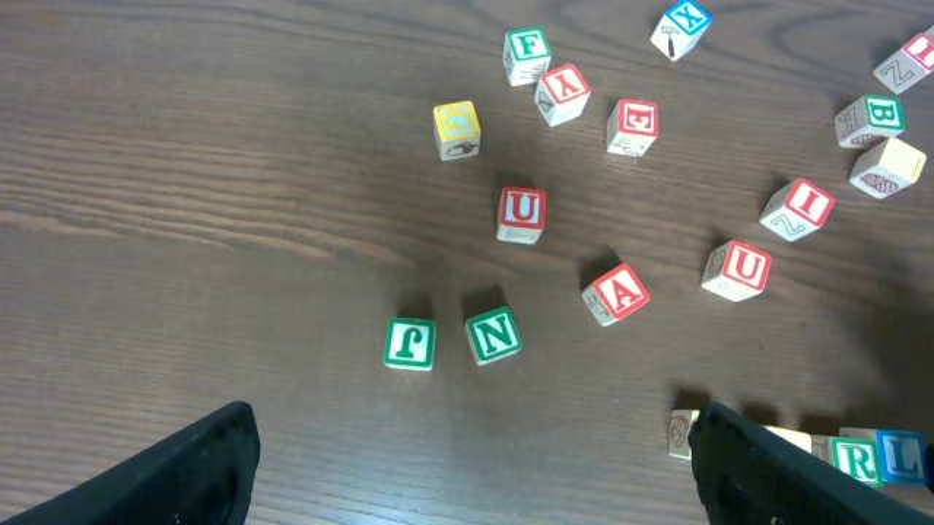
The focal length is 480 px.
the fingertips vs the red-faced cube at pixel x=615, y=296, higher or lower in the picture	lower
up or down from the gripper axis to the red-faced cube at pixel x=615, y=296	down
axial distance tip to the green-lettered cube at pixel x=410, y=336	7.1 inches
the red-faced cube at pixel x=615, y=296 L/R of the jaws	right
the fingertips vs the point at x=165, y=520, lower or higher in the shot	higher
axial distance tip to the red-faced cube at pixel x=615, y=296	8.0 inches
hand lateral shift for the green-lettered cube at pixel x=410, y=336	left: 1.5 inches
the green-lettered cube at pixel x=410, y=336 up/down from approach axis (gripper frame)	down: 4.0 inches
